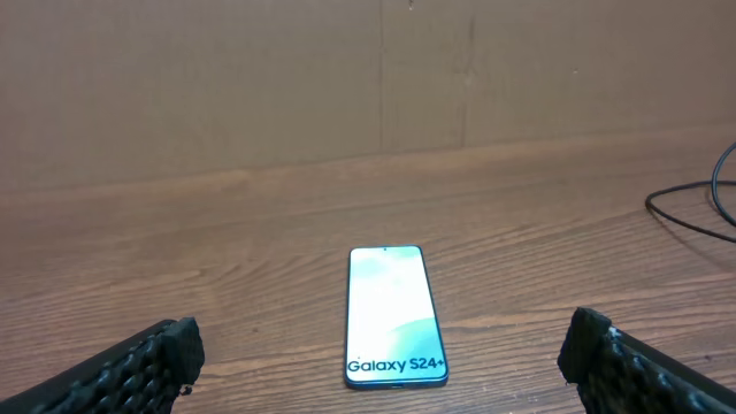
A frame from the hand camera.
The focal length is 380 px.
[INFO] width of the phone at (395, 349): 74 millimeters
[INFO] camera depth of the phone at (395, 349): 286 millimeters
